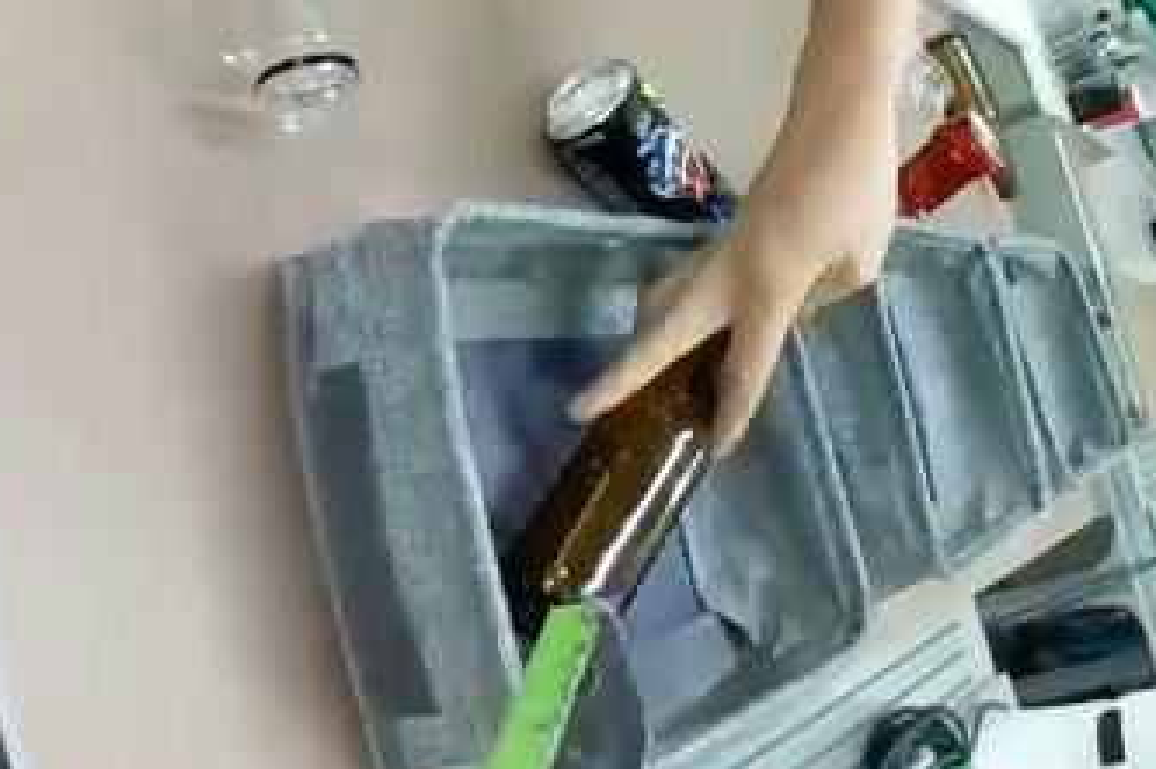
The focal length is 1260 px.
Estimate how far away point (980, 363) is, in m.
0.975
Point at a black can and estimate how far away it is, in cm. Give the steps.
Location: (614, 130)
Edges: (591, 194), (675, 127)
Size in pixels = sqrt((675 - 591)**2 + (194 - 127)**2) = 107 px
Physical size ~ 5.8 cm
Depth = focal length * physical size / size in pixels = 1260 * 5.8 / 107 = 68.3 cm
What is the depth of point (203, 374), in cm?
43.1
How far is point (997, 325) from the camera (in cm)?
97.2
